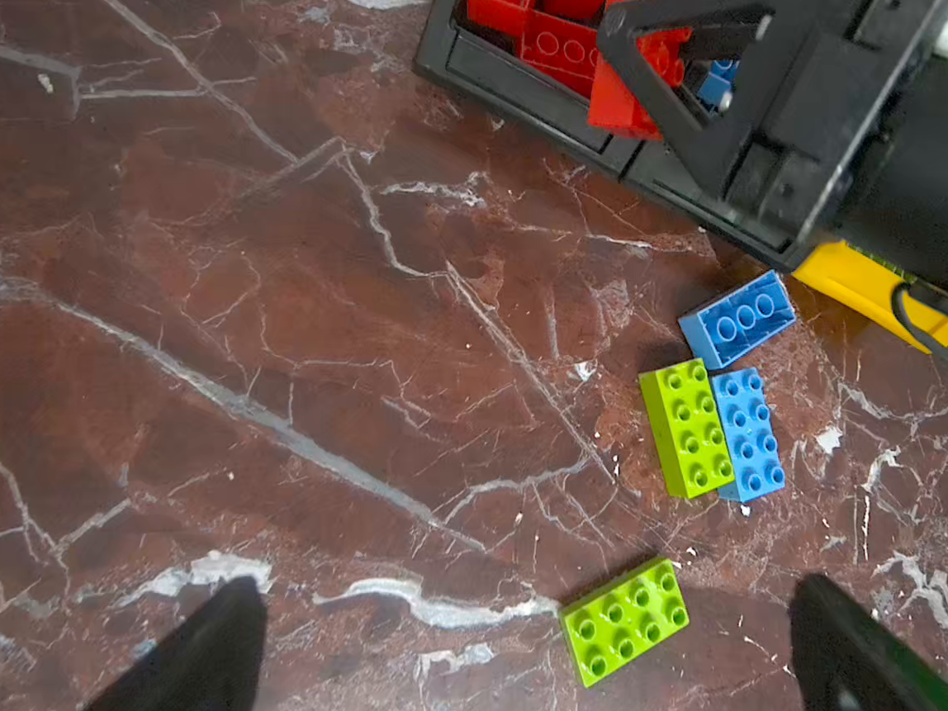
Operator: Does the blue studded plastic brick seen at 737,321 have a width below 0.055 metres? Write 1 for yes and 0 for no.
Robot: 1
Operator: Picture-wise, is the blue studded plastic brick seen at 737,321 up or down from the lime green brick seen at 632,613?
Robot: up
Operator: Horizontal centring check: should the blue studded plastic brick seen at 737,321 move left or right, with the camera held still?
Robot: left
